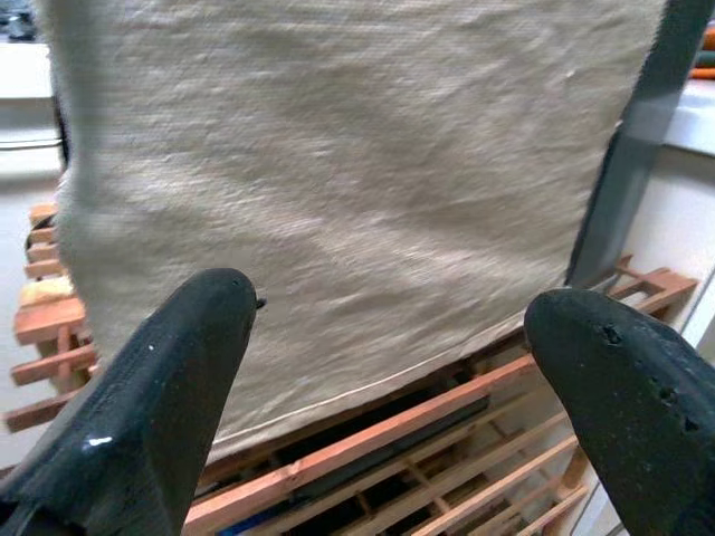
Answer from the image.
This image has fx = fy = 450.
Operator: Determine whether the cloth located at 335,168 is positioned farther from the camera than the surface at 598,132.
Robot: nope
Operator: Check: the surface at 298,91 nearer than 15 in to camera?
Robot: yep
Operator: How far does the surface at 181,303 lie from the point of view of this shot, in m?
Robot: 0.076
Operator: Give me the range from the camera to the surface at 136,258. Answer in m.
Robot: 0.177
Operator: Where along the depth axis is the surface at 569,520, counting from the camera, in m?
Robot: 0.643
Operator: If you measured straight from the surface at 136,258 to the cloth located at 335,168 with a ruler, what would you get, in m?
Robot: 0.090
